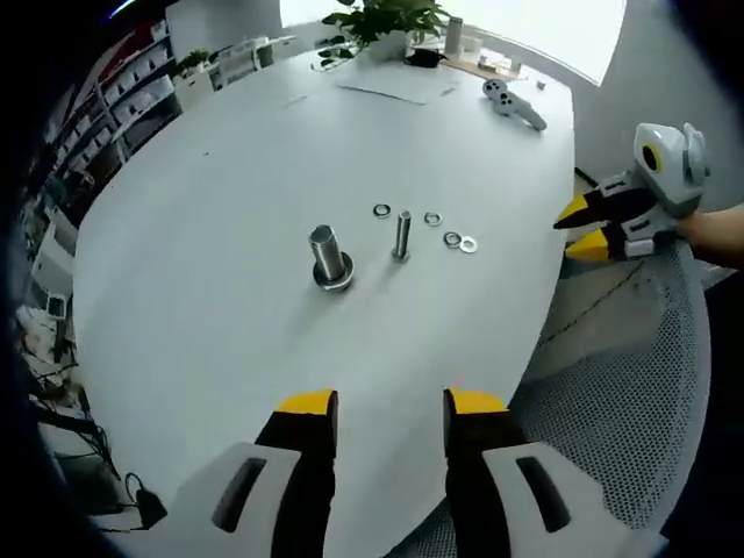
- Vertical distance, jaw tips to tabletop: 3 in
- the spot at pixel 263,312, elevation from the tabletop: 0 in
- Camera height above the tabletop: 8 in
